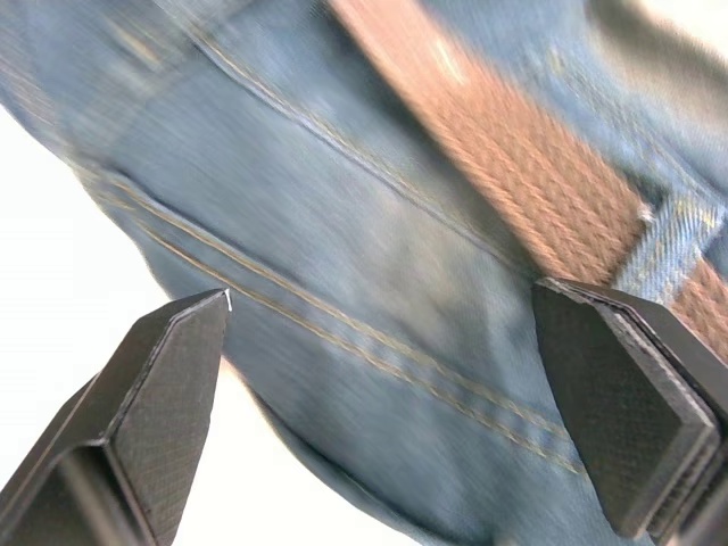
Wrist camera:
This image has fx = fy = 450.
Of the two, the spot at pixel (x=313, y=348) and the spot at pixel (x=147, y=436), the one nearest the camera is the spot at pixel (x=147, y=436).
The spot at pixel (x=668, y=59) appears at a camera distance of 5.5 inches.
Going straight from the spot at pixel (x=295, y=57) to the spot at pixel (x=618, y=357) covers 4.5 inches.
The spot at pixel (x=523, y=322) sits 4.1 inches from the camera.
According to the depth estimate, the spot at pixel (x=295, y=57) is 5.1 inches from the camera.
